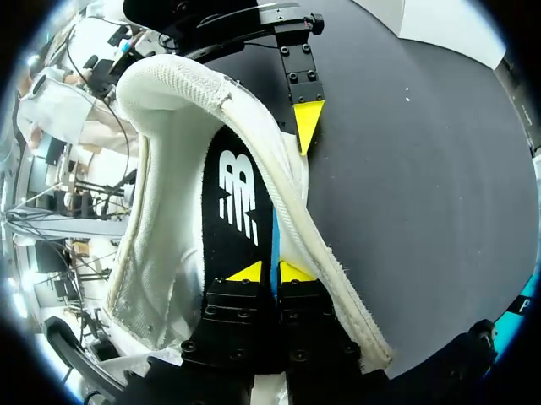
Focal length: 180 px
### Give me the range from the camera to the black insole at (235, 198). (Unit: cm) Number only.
11.1

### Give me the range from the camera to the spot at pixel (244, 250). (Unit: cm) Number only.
11.6

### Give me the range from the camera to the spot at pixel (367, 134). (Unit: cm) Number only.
12.3

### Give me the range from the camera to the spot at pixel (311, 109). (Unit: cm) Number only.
9.7

